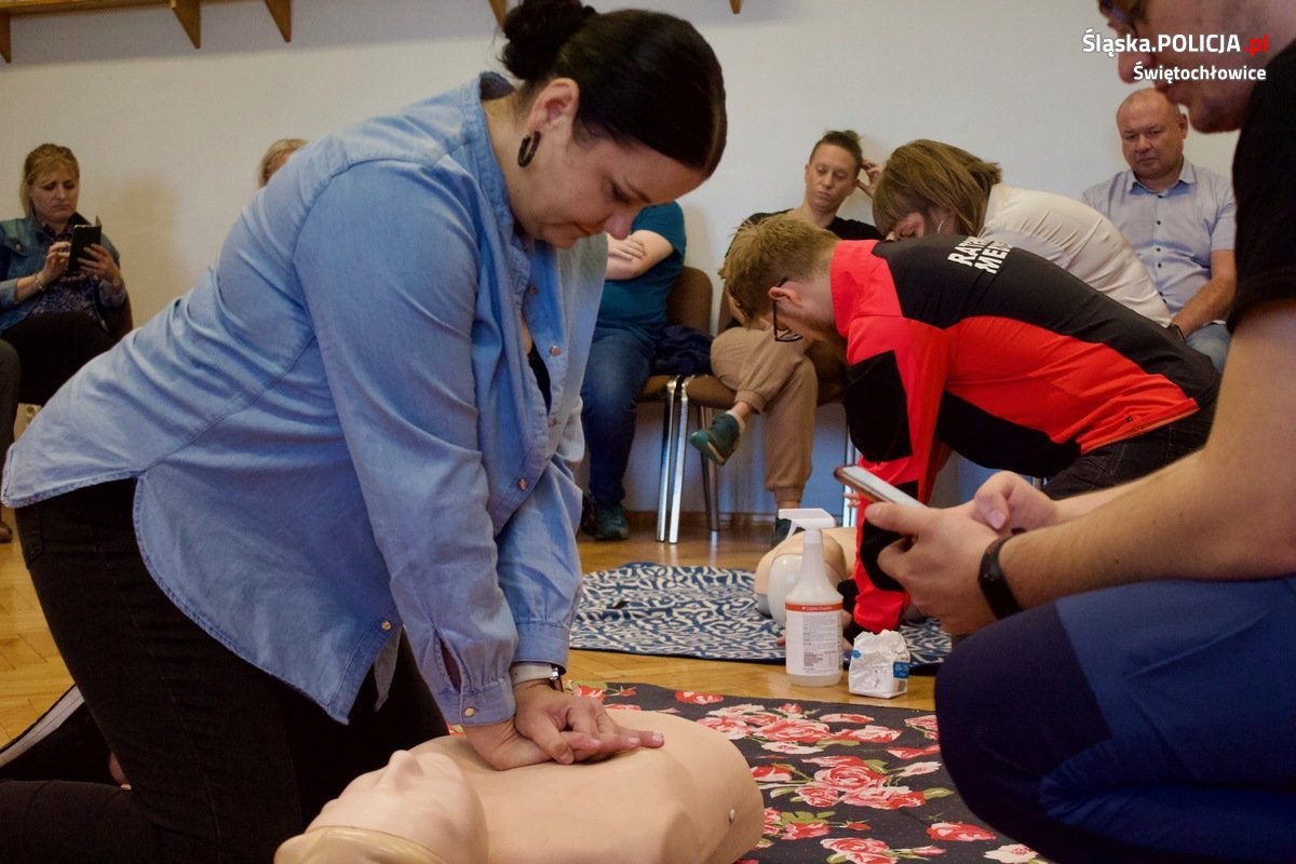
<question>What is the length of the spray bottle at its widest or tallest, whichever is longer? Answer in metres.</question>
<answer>0.23 m</answer>
